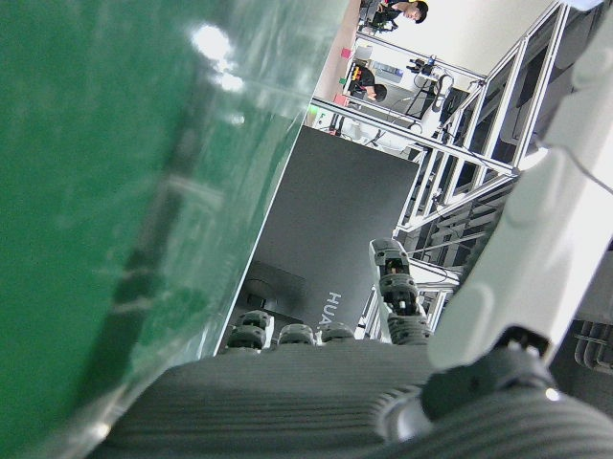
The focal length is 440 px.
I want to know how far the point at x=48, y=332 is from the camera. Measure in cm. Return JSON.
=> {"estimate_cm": 6.7}
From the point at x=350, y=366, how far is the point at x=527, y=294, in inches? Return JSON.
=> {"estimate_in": 1.6}
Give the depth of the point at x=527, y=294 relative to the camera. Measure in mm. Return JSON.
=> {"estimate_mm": 70}
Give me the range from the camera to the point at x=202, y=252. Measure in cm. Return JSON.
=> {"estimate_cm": 15.7}
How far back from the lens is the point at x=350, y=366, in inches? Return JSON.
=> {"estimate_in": 3.7}
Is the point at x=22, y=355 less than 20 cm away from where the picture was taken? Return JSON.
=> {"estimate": true}
